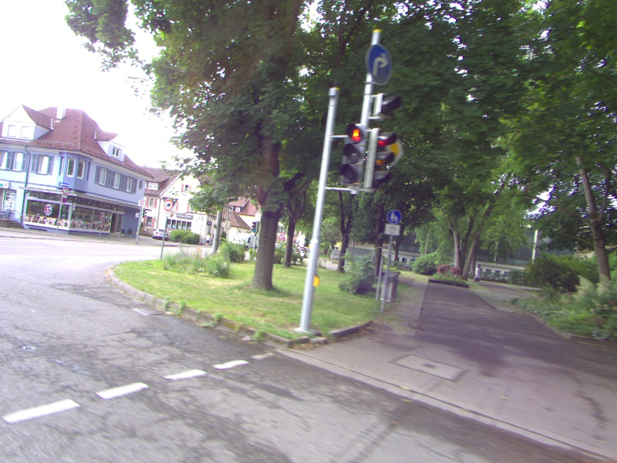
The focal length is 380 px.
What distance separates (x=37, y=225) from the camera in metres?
33.3

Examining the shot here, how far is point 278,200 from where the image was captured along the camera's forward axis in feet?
31.8

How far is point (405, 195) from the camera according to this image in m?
20.8

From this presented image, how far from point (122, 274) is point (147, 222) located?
48.2 meters

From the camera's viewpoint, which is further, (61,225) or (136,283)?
(61,225)

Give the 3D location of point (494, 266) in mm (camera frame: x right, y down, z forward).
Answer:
(29743, 5431, 61536)

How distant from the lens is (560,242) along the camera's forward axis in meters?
24.4

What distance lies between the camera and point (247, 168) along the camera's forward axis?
34.9 feet

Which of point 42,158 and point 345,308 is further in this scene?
point 42,158

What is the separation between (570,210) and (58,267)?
23.0 m

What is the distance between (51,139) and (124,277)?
3223 centimetres

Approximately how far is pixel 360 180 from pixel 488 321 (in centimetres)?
851

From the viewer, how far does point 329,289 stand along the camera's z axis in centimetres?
1551

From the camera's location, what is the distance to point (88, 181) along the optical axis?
3488cm

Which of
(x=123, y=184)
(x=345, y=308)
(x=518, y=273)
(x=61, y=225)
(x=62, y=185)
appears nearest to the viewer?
(x=345, y=308)

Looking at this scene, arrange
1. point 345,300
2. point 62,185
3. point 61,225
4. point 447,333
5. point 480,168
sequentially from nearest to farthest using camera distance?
1. point 480,168
2. point 447,333
3. point 345,300
4. point 62,185
5. point 61,225

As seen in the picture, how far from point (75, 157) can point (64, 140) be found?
9.99 feet

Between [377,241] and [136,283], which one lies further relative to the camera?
[377,241]

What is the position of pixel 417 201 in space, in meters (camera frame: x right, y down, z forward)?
(6.24, -1.60, 21.99)

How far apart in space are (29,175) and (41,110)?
31.5 ft

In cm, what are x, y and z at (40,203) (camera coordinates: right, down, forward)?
(-2566, -252, 3577)

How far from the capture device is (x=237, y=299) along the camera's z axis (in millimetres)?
9061

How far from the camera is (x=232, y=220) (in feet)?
234
